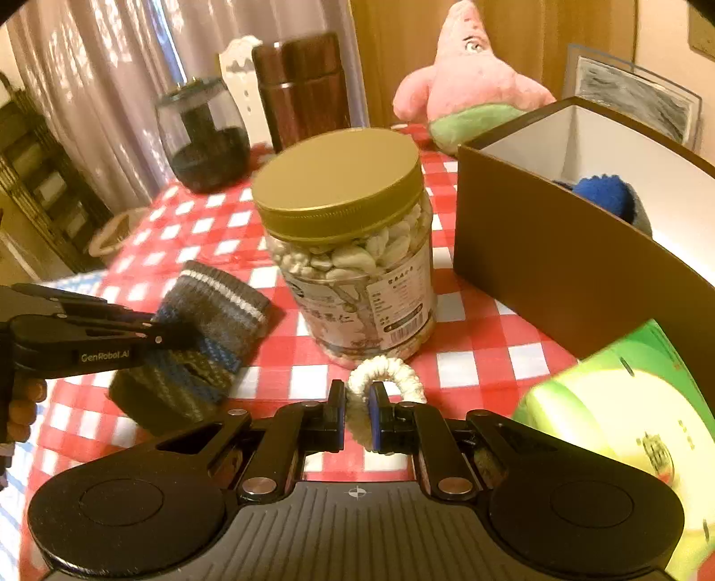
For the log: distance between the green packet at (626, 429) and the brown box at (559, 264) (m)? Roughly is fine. About 0.11 m apart.
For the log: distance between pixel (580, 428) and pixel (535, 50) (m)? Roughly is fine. About 0.56 m apart.
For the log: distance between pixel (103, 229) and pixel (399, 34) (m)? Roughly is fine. About 1.99 m apart.
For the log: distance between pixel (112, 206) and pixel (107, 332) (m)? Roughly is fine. About 2.08 m apart.
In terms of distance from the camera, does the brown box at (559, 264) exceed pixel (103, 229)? no
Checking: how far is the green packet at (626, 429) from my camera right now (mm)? 101 mm from the camera.
